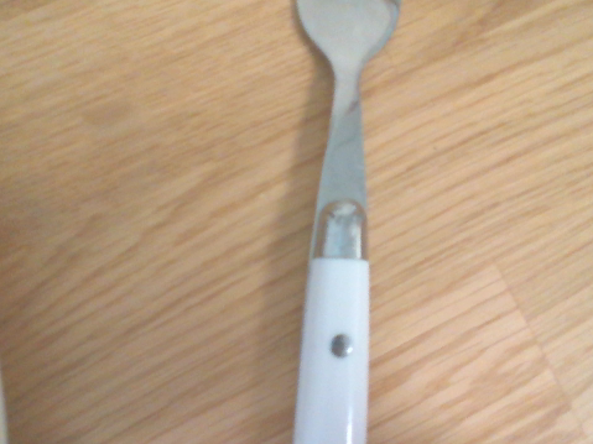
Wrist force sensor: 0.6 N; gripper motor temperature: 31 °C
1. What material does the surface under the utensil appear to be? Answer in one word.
Wood
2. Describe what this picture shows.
A metal eating utensil with a white riveted handle lies on a light brown wood-grain surface, with the end of its head cut off by the top of the photo.
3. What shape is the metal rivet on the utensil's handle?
The rivet is round.
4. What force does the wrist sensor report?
0.6 N
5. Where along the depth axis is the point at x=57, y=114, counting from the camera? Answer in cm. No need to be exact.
around 17 centimeters
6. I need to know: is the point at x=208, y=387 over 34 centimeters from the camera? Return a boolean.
false
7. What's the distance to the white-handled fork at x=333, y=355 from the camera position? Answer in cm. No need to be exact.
around 16 centimeters
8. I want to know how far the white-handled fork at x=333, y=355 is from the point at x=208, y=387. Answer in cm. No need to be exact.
around 3 centimeters
